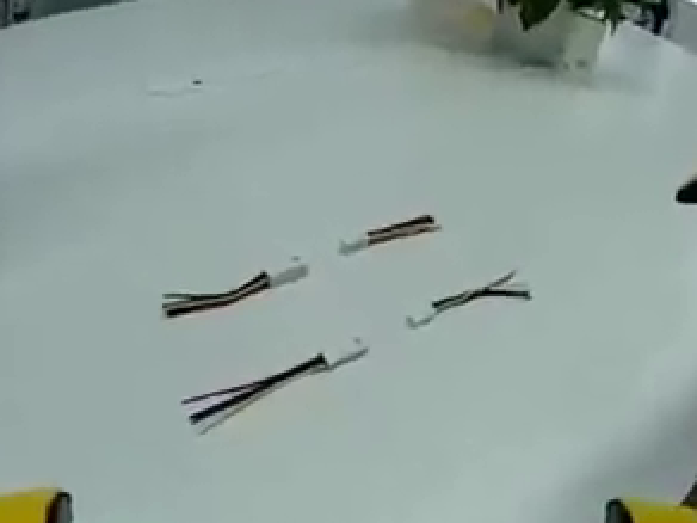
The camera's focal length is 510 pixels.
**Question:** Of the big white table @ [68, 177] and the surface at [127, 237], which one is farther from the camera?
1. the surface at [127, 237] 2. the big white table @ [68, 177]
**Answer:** 2.

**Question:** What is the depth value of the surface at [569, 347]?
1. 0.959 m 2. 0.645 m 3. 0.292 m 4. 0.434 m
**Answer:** 3.

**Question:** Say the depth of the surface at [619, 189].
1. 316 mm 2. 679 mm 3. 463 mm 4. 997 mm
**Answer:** 3.

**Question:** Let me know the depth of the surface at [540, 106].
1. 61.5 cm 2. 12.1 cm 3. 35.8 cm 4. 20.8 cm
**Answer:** 1.

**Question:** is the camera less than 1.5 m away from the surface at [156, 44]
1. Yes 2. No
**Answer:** 1.

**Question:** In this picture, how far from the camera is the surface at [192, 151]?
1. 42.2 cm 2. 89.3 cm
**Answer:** 1.

